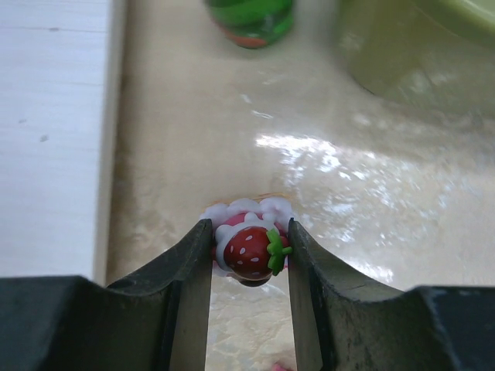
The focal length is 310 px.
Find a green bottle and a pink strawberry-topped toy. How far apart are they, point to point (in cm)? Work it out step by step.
Green bottle: pixel (253, 23), depth ≈ 20.3 cm
Pink strawberry-topped toy: pixel (251, 249), depth ≈ 12.7 cm
Difference across the image ≈ 13.7 cm
Depth difference = 20.3 - 12.7 = 7.6 cm
Distance = √(difference across the image² + depth difference²) = √(13.7² + 7.6²) = 15.7 cm
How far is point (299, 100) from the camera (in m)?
0.253
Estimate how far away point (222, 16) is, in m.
0.201
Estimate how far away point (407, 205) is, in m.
0.247
